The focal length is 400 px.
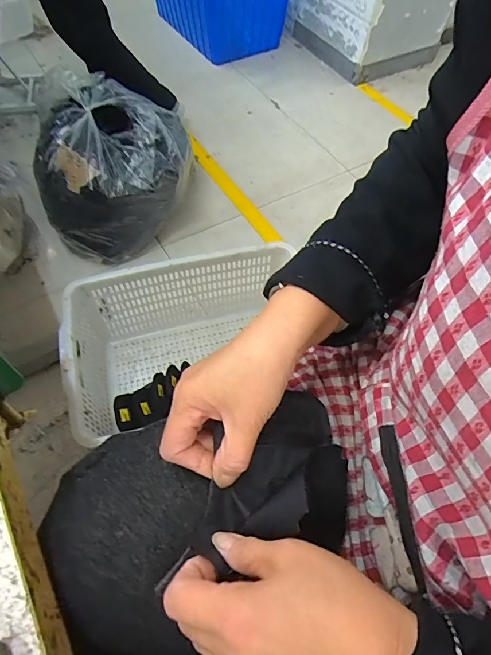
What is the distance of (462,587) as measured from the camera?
218 mm

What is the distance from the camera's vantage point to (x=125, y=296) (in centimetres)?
103.3

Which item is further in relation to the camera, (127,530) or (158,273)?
(158,273)

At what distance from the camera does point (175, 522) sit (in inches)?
11.37

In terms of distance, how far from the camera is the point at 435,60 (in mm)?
1999

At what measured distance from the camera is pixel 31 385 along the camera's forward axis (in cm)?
104.4

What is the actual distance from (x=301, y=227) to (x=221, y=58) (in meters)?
1.127

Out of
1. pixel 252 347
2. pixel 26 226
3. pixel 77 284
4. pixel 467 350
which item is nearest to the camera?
pixel 467 350

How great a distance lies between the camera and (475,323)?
0.164 m

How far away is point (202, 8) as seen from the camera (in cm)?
168.5

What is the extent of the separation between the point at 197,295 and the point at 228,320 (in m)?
0.140

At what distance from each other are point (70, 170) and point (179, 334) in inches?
21.24

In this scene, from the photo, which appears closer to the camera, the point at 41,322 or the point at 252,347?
the point at 252,347

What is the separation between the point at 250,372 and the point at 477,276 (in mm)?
149

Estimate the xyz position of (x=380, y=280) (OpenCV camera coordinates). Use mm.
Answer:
(101, -35, 302)

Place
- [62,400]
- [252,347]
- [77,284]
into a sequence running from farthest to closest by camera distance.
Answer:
[62,400]
[77,284]
[252,347]

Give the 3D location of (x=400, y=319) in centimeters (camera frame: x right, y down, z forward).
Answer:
(13.4, -0.7, 34.7)

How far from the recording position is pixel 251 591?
8.62 inches

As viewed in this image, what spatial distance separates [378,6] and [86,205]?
1.490 m

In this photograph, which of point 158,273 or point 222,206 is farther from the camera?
point 222,206

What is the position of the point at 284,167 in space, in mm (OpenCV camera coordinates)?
(152, -630, 1577)

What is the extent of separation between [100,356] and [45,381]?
15.2 cm

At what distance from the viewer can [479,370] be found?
0.161 metres
